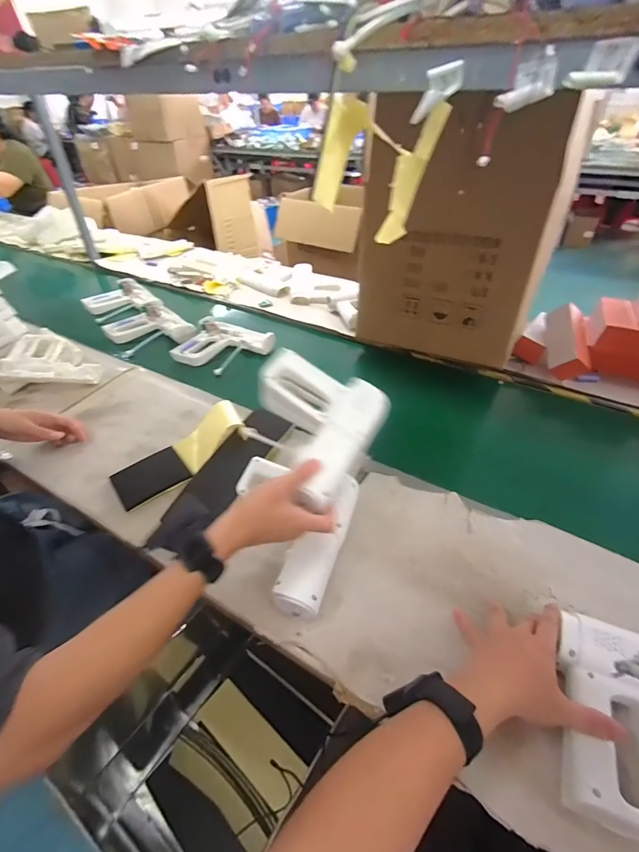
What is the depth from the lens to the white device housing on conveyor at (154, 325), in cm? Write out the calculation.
Opposite edges: (101, 327), (194, 326)
Physical size across the view ≈ 25.7 cm
Apparent size = √((194 − 101)² + (327 − 326)²) = 93 px
Focal length ≈ 380 px
Depth = focal length × physical size / apparent size = 380 × 25.7 / 93 = 105.0 cm
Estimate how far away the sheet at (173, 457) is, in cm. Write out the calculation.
Opposite edges: (118, 499), (239, 416)
Physical size across the view ≈ 27.1 cm
Apparent size = √((239 − 118)² + (499 − 416)²) = 147 px
Depth = focal length × physical size / apparent size = 380 × 27.1 / 147 = 70.1 cm
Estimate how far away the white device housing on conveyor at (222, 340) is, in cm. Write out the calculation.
Opposite edges: (170, 354), (275, 338)
Physical size across the view ≈ 27.7 cm
Apparent size = √((275 − 170)² + (354 − 338)²) = 106 px
Depth = focal length × physical size / apparent size = 380 × 27.7 / 106 = 99.3 cm
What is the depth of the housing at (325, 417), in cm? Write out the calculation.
Opposite edges: (377, 387), (304, 505)
Physical size across the view ≈ 19.8 cm
Apparent size = √((377 − 304)² + (505 − 387)²) = 139 px
Depth = focal length × physical size / apparent size = 380 × 19.8 / 139 = 54.1 cm
